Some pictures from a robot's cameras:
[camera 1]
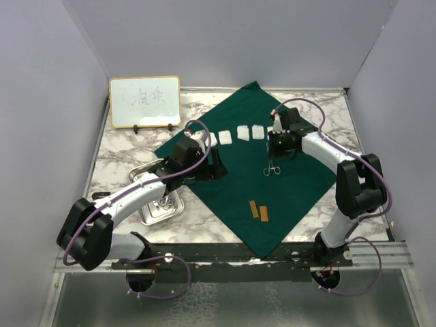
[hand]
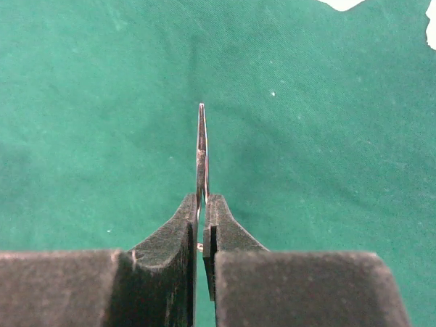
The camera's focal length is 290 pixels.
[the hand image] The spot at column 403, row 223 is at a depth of 18 centimetres.
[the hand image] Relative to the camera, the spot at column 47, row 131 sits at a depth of 21 centimetres.
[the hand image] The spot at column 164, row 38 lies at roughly 17 centimetres from the camera.
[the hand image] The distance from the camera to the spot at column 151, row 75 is 18 centimetres.
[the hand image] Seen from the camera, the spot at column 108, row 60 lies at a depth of 18 centimetres.
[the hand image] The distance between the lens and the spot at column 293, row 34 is 15 centimetres.
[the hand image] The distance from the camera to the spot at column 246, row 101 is 17 centimetres.
